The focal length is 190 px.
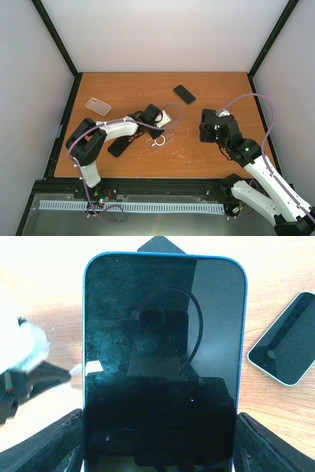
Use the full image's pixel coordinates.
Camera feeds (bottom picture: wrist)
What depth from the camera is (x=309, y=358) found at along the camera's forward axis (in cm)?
25.6

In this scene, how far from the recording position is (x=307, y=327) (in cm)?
27.3

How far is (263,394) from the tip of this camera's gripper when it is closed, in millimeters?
223

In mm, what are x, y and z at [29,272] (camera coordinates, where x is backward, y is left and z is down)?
(-539, 363, -227)

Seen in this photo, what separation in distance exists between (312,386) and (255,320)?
4.78 inches

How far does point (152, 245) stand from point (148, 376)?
1.401 ft

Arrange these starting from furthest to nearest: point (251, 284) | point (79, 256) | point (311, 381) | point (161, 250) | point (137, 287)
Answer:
point (79, 256) > point (161, 250) > point (251, 284) > point (311, 381) > point (137, 287)

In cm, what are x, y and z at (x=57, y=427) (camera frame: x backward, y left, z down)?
(-7.2, 3.8, 2.8)

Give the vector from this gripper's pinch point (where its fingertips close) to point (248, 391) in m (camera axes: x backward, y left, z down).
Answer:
(-0.174, -0.127, 0.021)

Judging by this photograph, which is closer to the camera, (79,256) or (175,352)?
(175,352)

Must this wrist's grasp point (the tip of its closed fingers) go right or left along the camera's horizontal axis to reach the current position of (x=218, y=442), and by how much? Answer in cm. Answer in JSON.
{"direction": "right", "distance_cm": 2.7}

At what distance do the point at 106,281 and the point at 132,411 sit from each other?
2.22 inches

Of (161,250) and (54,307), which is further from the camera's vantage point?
(54,307)

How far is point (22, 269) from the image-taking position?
557 millimetres

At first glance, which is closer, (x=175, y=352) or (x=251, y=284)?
(x=175, y=352)

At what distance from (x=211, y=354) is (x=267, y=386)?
228 millimetres

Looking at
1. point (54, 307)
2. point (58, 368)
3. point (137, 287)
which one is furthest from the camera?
point (54, 307)

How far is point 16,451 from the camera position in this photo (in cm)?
5.6

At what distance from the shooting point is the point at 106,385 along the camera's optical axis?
84mm

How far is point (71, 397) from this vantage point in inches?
13.57

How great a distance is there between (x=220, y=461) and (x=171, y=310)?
0.07 metres

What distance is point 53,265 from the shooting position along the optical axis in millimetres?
521

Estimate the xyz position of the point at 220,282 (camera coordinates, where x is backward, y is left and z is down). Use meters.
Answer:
(-0.082, -0.027, -0.030)

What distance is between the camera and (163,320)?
0.268 ft

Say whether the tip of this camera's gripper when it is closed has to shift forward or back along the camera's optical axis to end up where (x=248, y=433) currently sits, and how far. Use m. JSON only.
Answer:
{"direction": "back", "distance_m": 0.017}

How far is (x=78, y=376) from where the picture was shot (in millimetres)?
358

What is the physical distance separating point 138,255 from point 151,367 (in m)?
0.05
